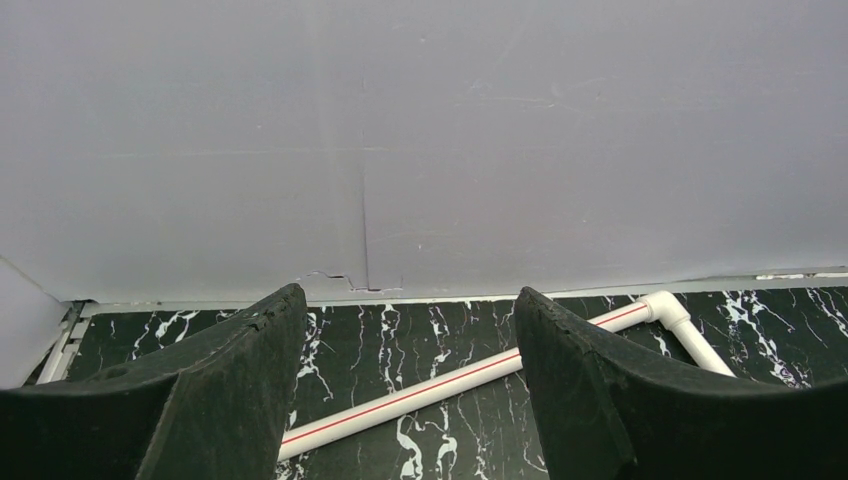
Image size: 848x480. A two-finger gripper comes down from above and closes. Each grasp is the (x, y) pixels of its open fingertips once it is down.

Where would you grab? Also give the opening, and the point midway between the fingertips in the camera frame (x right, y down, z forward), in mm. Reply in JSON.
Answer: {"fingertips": [[400, 385], [414, 421]], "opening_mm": 44, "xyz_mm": [-10, 178, 485]}

